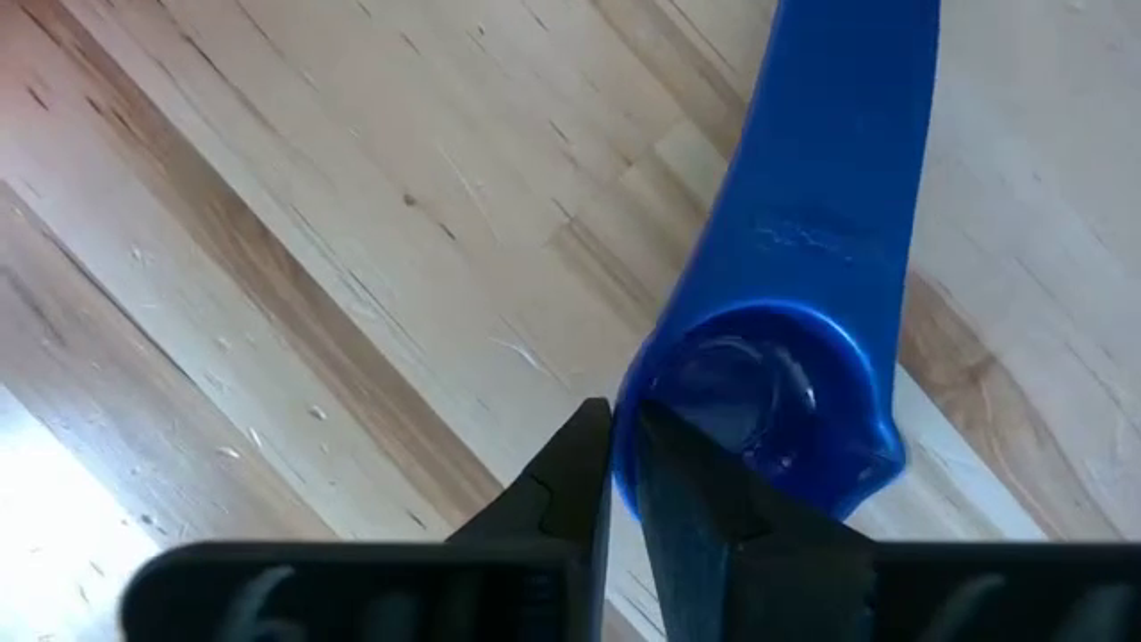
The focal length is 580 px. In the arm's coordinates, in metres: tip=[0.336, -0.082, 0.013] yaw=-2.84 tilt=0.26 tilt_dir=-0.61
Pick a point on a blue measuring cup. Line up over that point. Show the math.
Blue measuring cup: at (767, 386)
Where the gripper would land: (636, 394)
Error right in the image ≈ 0.026 m
Error up in the image ≈ 0.007 m
Image right, in the arm's axes = (cos(yaw), sin(yaw)) = (cos(-2.84), sin(-2.84)) = (-0.955, -0.297)
Image up, in the arm's axes = (-sin(yaw), cos(yaw)) = (0.297, -0.955)
Move = error right × image right + error up × image up = 0.026 × (-0.955, -0.297) + 0.007 × (0.297, -0.955) = (-0.023, -0.014) m
Target = tip + move = (0.336, -0.082) + (-0.023, -0.014) = (0.313, -0.096) m
Distance to move = √((-0.023)² + (-0.014)²) = 0.027 m
Already lined up (within 0.02 m)? 0.027 ≥ 0.02, so no
